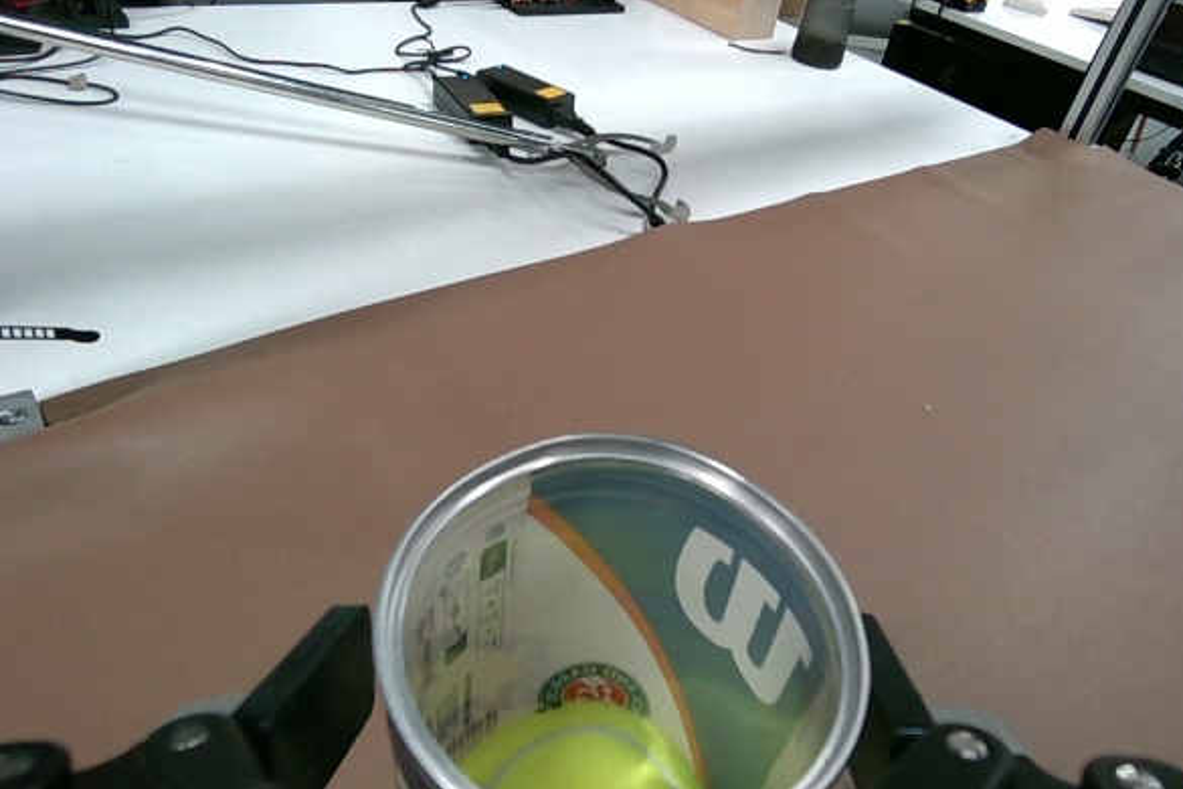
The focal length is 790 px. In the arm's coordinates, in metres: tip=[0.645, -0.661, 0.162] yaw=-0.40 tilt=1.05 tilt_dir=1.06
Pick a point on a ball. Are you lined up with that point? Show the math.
Ball: pixel (575, 775)
Going straight down, the gripper lands at: (594, 700)
Offset right in the image ~ -0.002 m
Offset up in the image ~ -0.014 m
Image right, in the arm's axes = (cos(yaw), sin(yaw)) = (cos(-0.40), sin(-0.40)) = (0.921, -0.389)
Image up, in the arm's axes = (-sin(yaw), cos(yaw)) = (0.389, 0.921)
Move = offset right * image right + offset up * image up = -0.002 * (0.921, -0.389) + (-0.014) * (0.389, 0.921) = (-0.007, -0.012) m
Goal = tip + move = (0.645, -0.661) + (-0.007, -0.012) = (0.638, -0.673) m
Distance to move = sqrt((-0.007)**2 + (-0.012)**2) = 0.014 m
Lined up (within 0.02 m)? 0.014 < 0.02, so yes
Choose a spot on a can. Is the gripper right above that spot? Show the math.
Can: pixel (769, 597)
Going straight down, the gripper lands at: (594, 700)
Offset right in the image ~ 0.030 m
Offset up in the image ~ 0.000 m
Image right, in the arm's axes = (cos(yaw), sin(yaw)) = (cos(-0.40), sin(-0.40)) = (0.921, -0.389)
Image up, in the arm's axes = (-sin(yaw), cos(yaw)) = (0.389, 0.921)
Move = offset right * image right + offset up * image up = 0.030 * (0.921, -0.389) + 0.000 * (0.389, 0.921) = (0.028, -0.012) m
Goal = tip + move = (0.645, -0.661) + (0.028, -0.012) = (0.673, -0.673) m
Distance to move = sqrt(0.028**2 + (-0.012)**2) = 0.030 m
Lined up (within 0.02 m)? 0.030 >= 0.02, so no
